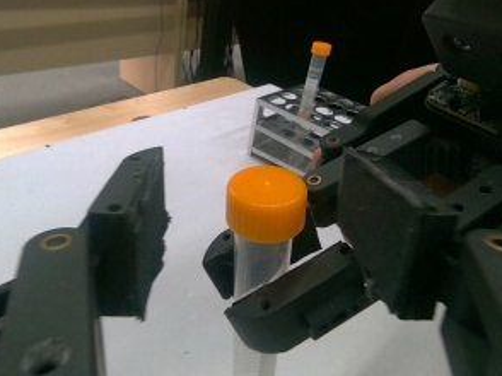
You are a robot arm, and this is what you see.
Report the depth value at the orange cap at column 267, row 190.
approx. 9.5 cm
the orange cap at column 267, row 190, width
approx. 1.9 cm
